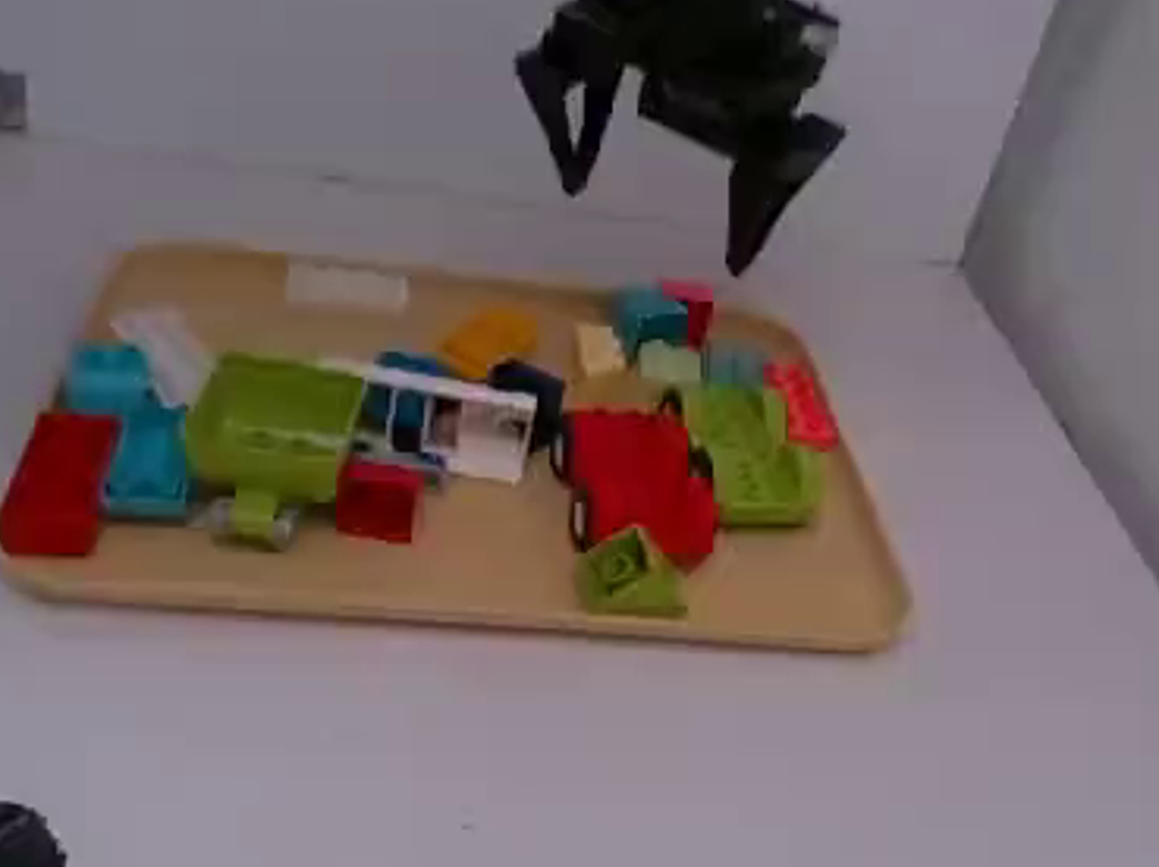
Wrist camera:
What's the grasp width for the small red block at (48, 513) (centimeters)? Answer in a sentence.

The estimated width of the small red block at (48, 513) is 3.2 centimeters.

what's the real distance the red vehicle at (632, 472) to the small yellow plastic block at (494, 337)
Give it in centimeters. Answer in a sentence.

distance from the red vehicle at (632, 472) to the small yellow plastic block at (494, 337) is roughly 12.1 centimeters

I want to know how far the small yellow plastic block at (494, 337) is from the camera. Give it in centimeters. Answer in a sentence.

Seen from the camera, the small yellow plastic block at (494, 337) lies at a depth of 62.5 centimeters.

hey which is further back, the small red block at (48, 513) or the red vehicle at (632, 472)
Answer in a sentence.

From the camera's viewpoint, the farther of the small red block at (48, 513) and the red vehicle at (632, 472) is the red vehicle.

